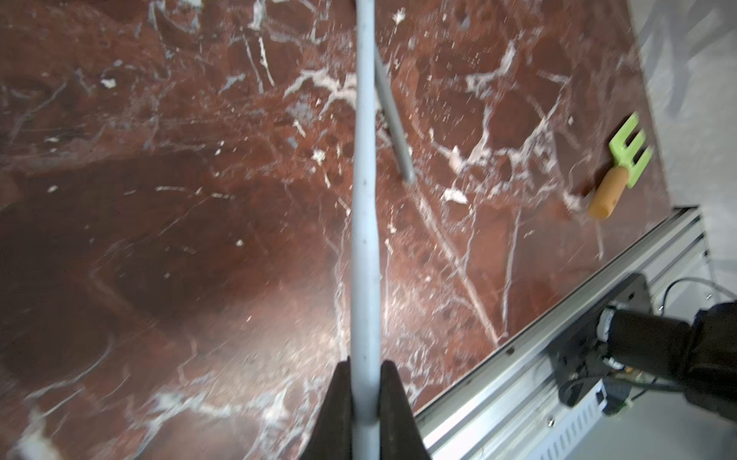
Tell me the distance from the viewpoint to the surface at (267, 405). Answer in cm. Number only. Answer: 18.0
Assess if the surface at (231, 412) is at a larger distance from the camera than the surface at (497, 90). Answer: Nope.
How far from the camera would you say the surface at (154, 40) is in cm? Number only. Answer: 16.2
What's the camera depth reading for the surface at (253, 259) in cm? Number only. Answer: 18.0
